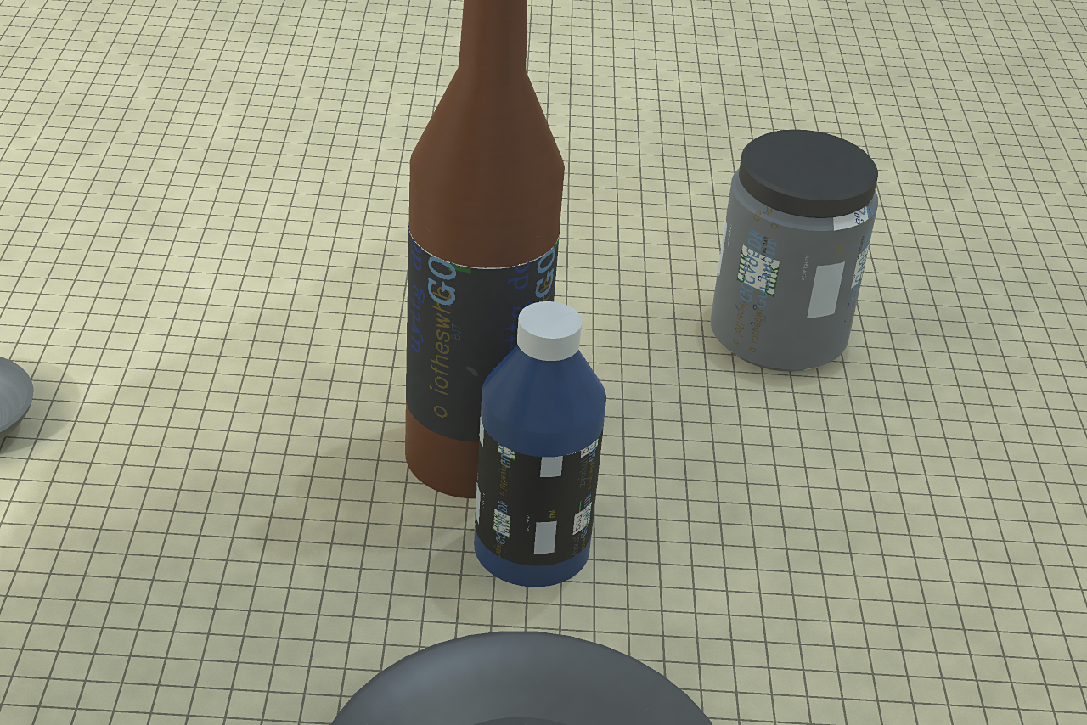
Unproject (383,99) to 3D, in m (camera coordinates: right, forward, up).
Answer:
(-0.121, 1.241, 0.198)

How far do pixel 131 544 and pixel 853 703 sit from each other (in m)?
0.37

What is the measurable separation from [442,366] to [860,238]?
0.27 metres

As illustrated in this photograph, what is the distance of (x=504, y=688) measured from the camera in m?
0.77

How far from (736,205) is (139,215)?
404mm

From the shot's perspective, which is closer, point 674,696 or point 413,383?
point 674,696

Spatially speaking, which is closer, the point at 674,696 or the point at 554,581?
the point at 674,696

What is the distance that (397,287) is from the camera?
41.15 inches

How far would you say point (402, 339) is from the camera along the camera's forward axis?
3.286 feet

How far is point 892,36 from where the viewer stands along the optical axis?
138.5 cm

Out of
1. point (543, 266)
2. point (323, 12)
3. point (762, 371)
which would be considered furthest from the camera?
point (323, 12)

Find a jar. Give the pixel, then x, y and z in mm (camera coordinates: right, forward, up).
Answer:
[794,249], at (143, 941, 65)

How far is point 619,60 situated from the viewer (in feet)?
4.33

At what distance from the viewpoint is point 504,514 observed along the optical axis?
816mm

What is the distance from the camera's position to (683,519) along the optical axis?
2.913ft

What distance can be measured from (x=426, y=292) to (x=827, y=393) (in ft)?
0.94

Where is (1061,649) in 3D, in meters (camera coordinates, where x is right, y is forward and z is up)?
(0.260, 0.828, -0.144)

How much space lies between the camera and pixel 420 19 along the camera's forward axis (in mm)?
1355
